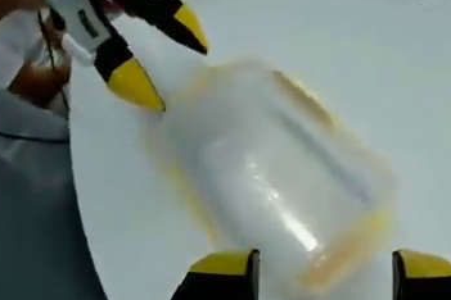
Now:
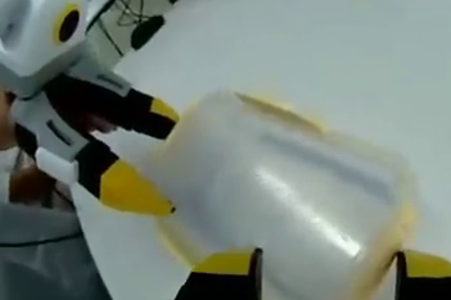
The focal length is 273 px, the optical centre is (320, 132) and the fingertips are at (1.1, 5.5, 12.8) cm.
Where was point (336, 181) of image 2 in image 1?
[331, 171]
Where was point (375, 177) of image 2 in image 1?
[363, 182]
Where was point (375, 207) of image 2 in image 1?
[354, 206]
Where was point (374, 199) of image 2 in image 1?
[358, 197]
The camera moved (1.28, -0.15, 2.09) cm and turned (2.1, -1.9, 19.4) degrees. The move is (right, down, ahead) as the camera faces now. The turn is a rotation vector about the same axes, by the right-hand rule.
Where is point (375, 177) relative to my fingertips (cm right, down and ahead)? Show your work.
Match in image 1: (363, 182)
Lens distortion: too large to triangulate
Estimated depth ≈ 19.6 cm
Right of the camera = (x - centre x) · depth / focal length = (375 - 320) · 19.6 / 273 = 3.9 cm
Down from the camera = (y - centre y) · depth / focal length = (177 - 132) · 19.6 / 273 = 3.2 cm
Offset = (right, down, depth) - fingertips = (3.9, 3.2, 19.6) - (1.1, 5.5, 12.8) = (2.8, -2.3, 6.8) cm
Between the fingers? no
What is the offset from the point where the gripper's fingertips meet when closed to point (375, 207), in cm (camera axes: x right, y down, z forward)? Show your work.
Match in image 1: (354, 206)
Lens distortion: too large to triangulate
Estimated depth ≈ 18.1 cm
Right of the camera ≈ 3.8 cm
Down from the camera ≈ 5.2 cm
Offset = (right, down, depth) - fingertips = (3.8, 5.2, 18.1) - (1.1, 5.5, 12.8) = (2.7, -0.3, 5.3) cm
Between the fingers? no
